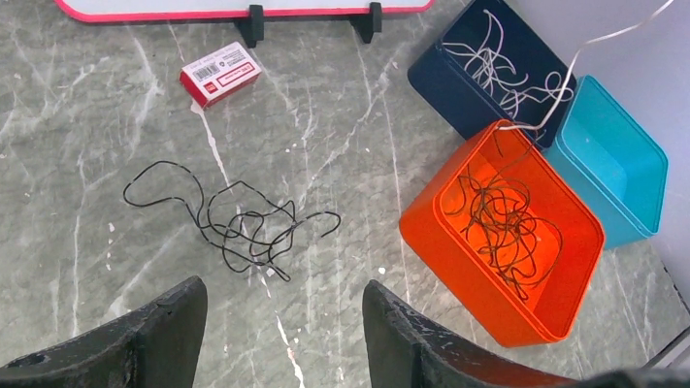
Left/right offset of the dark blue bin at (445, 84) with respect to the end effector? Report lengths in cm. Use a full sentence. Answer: Laterally, the dark blue bin at (445, 84) lies away from the gripper tips by 17 cm to the right.
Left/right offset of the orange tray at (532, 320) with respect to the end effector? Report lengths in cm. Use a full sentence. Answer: Laterally, the orange tray at (532, 320) lies away from the gripper tips by 22 cm to the right.
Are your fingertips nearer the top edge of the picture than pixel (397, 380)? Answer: Yes.
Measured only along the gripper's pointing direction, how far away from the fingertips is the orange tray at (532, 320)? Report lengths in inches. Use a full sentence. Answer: Measured along the approach axis, the fingertips are short of the orange tray at (532, 320) by 4 in.
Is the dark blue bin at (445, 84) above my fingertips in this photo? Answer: Yes.
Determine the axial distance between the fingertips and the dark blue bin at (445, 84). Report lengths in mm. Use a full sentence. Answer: In the gripper's forward direction, the gap from the tips to the dark blue bin at (445, 84) measures 359 mm.
